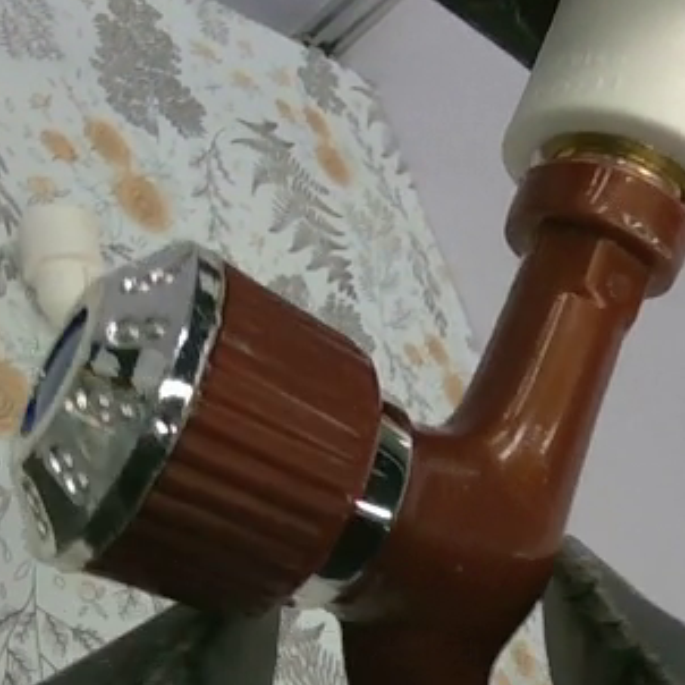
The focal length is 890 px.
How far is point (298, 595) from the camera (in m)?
0.109
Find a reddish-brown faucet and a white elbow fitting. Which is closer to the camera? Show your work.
Reddish-brown faucet: at (207, 466), depth: about 9.2 cm
White elbow fitting: at (665, 46), depth: about 12.2 cm
Compare the depths: 9.2 < 12.2
Closer: reddish-brown faucet
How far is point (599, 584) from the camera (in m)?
0.118
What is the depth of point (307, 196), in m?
0.679
